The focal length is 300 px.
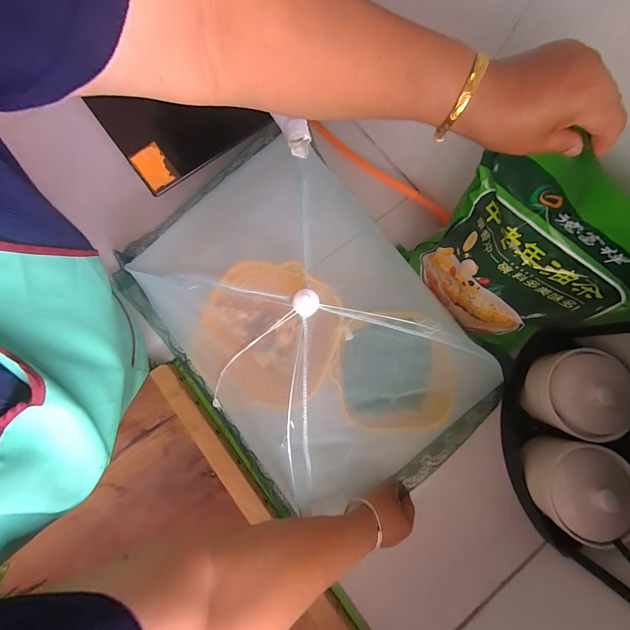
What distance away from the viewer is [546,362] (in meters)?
0.48

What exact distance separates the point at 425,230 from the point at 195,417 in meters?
0.51

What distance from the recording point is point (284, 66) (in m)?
0.20

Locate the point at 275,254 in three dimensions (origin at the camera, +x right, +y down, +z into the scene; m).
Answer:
(-0.075, -0.116, 0.561)

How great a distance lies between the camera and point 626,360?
0.41 meters

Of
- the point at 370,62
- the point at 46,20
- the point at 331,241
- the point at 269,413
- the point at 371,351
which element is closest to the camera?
the point at 46,20

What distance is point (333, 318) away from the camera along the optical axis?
1.474 ft

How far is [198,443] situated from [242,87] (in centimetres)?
47.7

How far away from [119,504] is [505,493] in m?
0.66

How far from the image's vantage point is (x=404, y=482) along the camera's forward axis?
0.49 meters

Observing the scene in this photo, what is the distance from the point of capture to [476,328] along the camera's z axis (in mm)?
493

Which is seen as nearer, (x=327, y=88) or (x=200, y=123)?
(x=327, y=88)

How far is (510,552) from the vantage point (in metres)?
0.52

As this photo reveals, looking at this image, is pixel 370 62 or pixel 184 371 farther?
pixel 184 371

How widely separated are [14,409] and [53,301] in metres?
0.07

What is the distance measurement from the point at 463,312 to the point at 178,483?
1.709ft

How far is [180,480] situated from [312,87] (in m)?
0.54

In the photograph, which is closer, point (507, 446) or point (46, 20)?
point (46, 20)

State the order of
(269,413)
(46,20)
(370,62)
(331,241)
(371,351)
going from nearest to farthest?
(46,20) < (370,62) < (269,413) < (371,351) < (331,241)

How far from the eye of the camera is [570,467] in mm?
438

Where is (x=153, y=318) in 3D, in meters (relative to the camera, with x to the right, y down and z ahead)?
(-0.287, 0.005, 0.534)

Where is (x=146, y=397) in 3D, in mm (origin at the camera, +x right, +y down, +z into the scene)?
(-275, 133, 493)

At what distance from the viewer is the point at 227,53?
0.19 m
